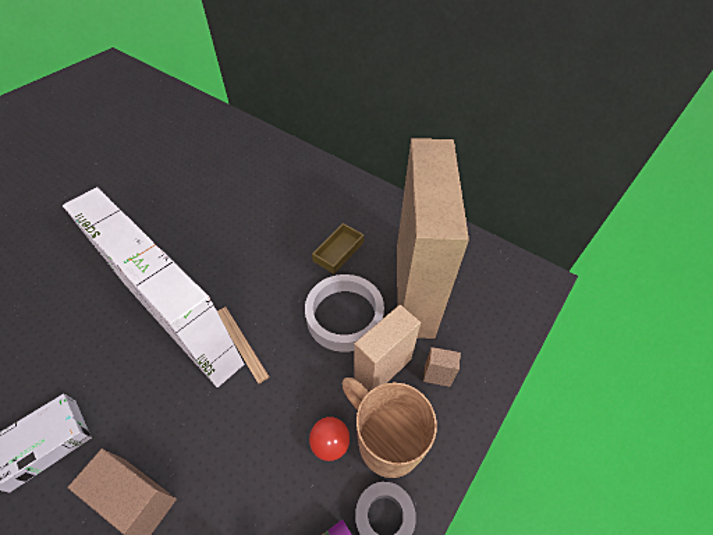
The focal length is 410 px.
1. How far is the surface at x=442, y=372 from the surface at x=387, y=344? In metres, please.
0.084
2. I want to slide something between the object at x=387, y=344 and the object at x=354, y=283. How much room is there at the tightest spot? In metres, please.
0.020
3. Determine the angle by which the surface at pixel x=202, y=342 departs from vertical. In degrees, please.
0
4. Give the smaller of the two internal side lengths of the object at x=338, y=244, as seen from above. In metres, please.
0.033
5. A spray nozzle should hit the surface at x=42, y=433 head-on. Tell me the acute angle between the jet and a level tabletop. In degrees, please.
90
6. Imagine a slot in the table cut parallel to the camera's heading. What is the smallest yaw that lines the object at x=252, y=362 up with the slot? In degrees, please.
36
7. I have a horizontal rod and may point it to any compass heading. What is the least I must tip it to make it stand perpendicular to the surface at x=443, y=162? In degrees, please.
90
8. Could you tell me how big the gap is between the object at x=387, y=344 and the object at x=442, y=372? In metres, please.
0.017
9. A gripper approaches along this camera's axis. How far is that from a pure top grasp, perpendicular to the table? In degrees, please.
37
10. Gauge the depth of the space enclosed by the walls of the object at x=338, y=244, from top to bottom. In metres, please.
0.014
